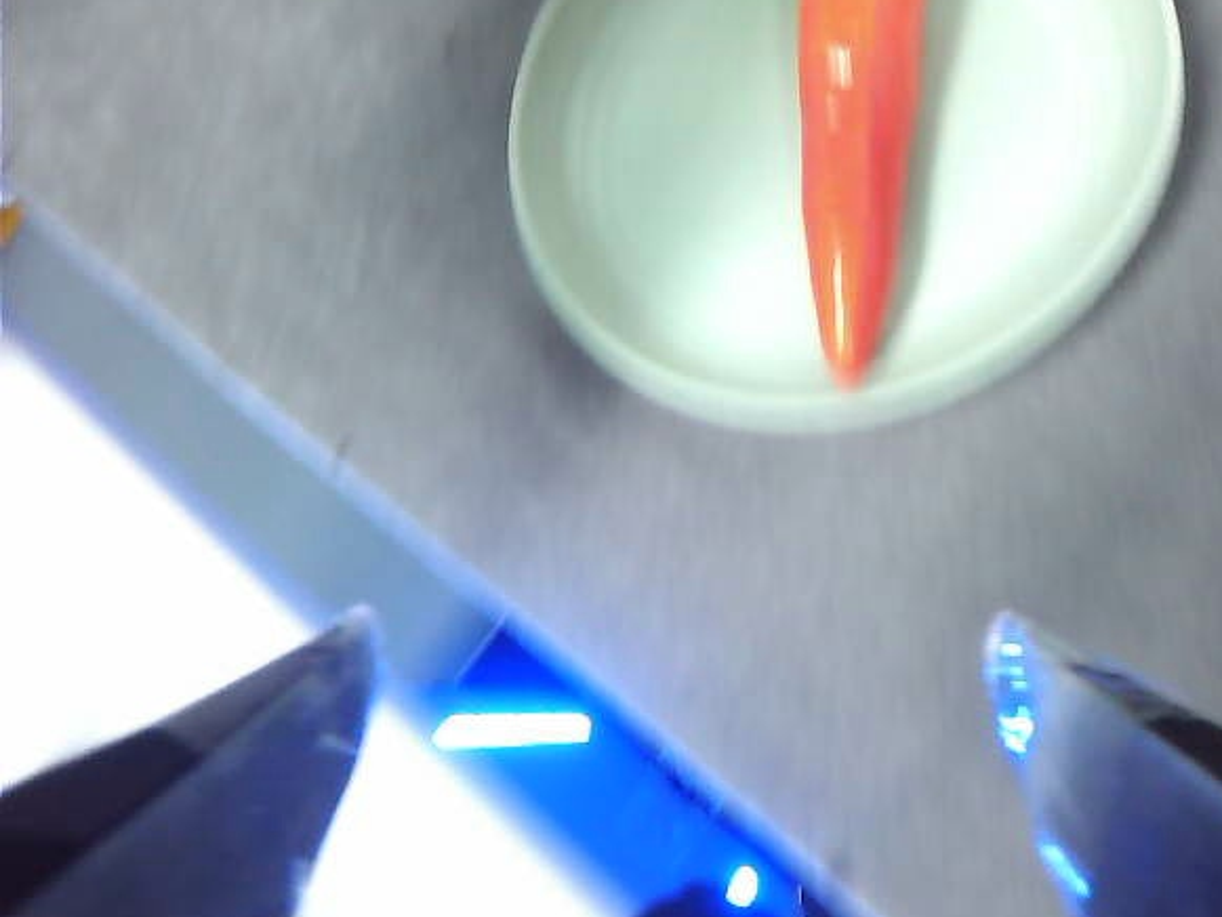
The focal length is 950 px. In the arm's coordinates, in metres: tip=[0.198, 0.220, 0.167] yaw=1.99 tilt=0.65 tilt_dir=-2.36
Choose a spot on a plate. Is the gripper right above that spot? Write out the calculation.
Plate: pixel (657, 91)
Where the gripper would land: (819, 662)
Offset right in the picture ≈ -0.050 m
Offset up in the picture ≈ 0.191 m
Picture right, in the arm's axes = (cos(yaw), sin(yaw)) = (cos(1.99), sin(1.99)) = (-0.407, 0.913)
Picture up, in the arm's axes = (-sin(yaw), cos(yaw)) = (-0.913, -0.407)
Move = offset right · picture right + offset up · picture up = -0.050 · (-0.407, 0.913) + 0.191 · (-0.913, -0.407) = (-0.154, -0.123) m
New position = tip + move = (0.198, 0.220) + (-0.154, -0.123) = (0.044, 0.097) m
Distance to move = √((-0.154)² + (-0.123)²) = 0.197 m
Lined up (within 0.02 m)? 0.197 ≥ 0.02, so no
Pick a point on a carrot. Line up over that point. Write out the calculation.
Carrot: pixel (863, 3)
Where the gripper would land: (819, 662)
Offset right in the picture ≈ 0.022 m
Offset up in the picture ≈ 0.183 m
Picture right, in the arm's axes = (cos(yaw), sin(yaw)) = (cos(1.99), sin(1.99)) = (-0.407, 0.913)
Picture up, in the arm's axes = (-sin(yaw), cos(yaw)) = (-0.913, -0.407)
Move = offset right · picture right + offset up · picture up = 0.022 · (-0.407, 0.913) + 0.183 · (-0.913, -0.407) = (-0.176, -0.054) m
New position = tip + move = (0.198, 0.220) + (-0.176, -0.054) = (0.022, 0.166) m
Distance to move = √((-0.176)² + (-0.054)²) = 0.184 m
Lined up before moving (within 0.02 m)? 0.184 ≥ 0.02, so no
